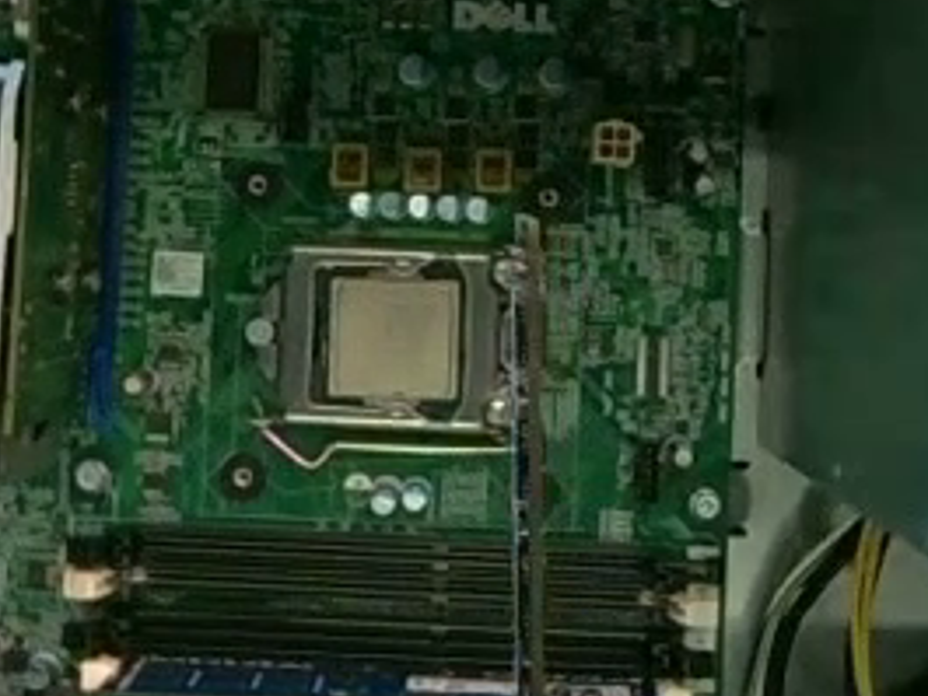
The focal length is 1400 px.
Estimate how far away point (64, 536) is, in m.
0.35
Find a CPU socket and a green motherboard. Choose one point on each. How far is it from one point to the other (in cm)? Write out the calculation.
CPU socket: at (390, 334), depth ≈ 35.1 cm
Green motherboard: at (180, 194), depth ≈ 35.8 cm
Difference across the image ≈ 6.5 cm
Depth difference = 35.8 - 35.1 = 0.7 cm
Straight-line distance = √(difference across the image² + depth difference²) = √(6.5² + 0.7²) = 6.5 cm
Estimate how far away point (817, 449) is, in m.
0.30
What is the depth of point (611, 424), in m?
0.35
